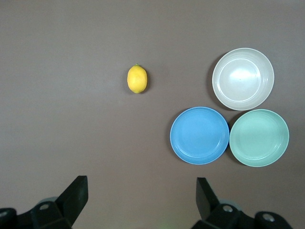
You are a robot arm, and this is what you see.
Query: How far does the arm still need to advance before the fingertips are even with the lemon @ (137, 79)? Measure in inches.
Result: 16.3 inches
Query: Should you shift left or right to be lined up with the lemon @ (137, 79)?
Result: left
